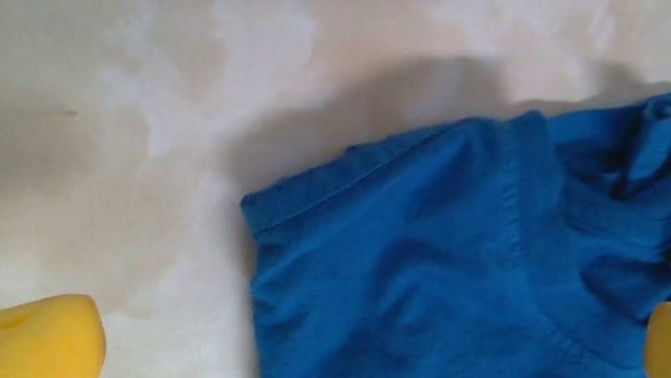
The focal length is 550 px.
(1) If a spotlight crossed the photo starting at the right edge, would it light the blue cloth at (463,277) after or before lighting the centre?
Solution: before
(2) If the camera pans steadily, which direction, right or left, makes the blue cloth at (463,277) drop out of view soonest?
Solution: left
